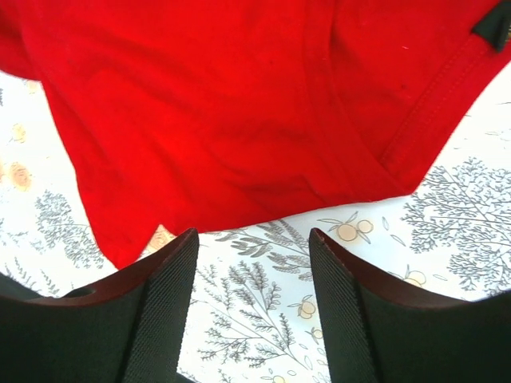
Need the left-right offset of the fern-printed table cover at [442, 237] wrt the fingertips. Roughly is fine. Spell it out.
Ten centimetres right.

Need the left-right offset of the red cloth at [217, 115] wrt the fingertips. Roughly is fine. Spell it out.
Two centimetres left.

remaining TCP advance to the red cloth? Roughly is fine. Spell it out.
Eight centimetres.

